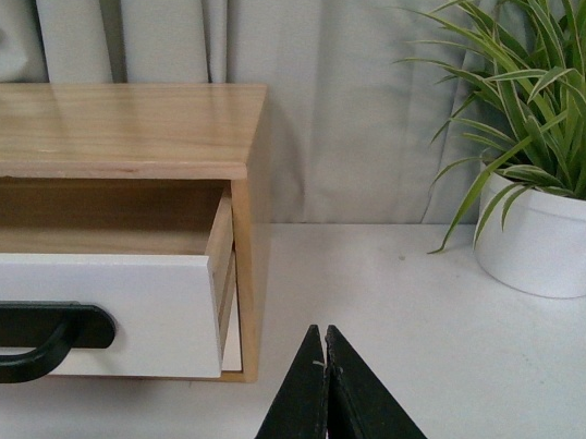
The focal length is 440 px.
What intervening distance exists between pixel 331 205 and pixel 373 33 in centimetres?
23.6

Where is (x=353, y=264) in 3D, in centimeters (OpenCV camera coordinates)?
(7.8, 5.9, 56.8)

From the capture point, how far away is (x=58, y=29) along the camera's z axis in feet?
1.62

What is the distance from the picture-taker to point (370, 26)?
52.9 cm

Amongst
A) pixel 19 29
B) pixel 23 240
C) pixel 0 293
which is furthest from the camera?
pixel 19 29

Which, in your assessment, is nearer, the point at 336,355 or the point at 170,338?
the point at 336,355

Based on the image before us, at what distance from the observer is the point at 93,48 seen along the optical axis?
509mm

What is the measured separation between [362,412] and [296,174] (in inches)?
21.52

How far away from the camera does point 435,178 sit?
0.62m

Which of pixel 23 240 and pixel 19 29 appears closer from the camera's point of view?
pixel 23 240

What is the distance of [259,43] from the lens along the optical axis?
51.3cm

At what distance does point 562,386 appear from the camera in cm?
40.1

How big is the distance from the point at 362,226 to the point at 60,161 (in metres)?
0.45

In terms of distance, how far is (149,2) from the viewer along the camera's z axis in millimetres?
485

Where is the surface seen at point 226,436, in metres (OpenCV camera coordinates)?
(-0.054, 0.176, 0.341)

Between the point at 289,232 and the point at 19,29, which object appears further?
the point at 289,232

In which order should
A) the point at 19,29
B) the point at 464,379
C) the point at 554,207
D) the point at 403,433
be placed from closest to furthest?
the point at 403,433 → the point at 464,379 → the point at 554,207 → the point at 19,29

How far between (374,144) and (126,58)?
0.33 m

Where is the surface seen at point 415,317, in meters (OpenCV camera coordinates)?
(0.135, 0.109, 0.480)

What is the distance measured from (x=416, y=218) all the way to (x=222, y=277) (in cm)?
46.8

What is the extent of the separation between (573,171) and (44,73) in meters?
0.63

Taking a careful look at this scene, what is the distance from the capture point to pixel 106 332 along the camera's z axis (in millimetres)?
217

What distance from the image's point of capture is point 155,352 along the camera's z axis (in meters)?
0.23
